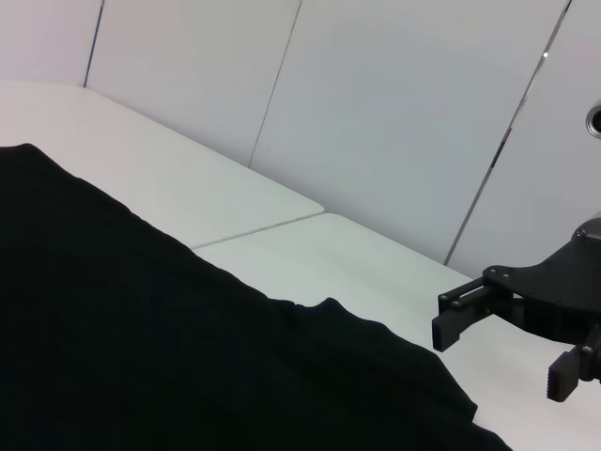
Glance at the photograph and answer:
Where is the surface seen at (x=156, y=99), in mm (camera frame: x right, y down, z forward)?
(-252, -236, 1050)

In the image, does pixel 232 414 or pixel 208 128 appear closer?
pixel 232 414

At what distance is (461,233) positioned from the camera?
0.853m

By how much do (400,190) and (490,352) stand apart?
0.334 m

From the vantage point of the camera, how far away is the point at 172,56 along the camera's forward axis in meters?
1.021

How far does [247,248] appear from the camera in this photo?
2.160 feet

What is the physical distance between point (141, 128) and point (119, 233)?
45.0 cm

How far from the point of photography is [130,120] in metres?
0.996

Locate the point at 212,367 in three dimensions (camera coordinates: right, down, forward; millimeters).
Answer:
(-59, 100, 412)

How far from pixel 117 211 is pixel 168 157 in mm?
278

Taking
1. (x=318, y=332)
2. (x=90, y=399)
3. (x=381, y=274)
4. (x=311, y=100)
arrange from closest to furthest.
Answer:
1. (x=90, y=399)
2. (x=318, y=332)
3. (x=381, y=274)
4. (x=311, y=100)

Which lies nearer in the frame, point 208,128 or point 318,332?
point 318,332

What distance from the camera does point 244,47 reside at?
96.1 centimetres

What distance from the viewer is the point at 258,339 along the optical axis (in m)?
0.465

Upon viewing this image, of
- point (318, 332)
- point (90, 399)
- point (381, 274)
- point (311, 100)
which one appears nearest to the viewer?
point (90, 399)

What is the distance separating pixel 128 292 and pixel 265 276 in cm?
16.8

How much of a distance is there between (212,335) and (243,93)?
612 millimetres

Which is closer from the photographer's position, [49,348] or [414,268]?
[49,348]

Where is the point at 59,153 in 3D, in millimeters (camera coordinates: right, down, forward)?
(-294, -94, 723)

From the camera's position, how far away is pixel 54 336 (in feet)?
1.283

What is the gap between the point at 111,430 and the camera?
329mm

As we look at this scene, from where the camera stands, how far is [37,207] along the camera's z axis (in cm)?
56.0

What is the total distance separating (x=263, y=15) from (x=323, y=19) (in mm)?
106
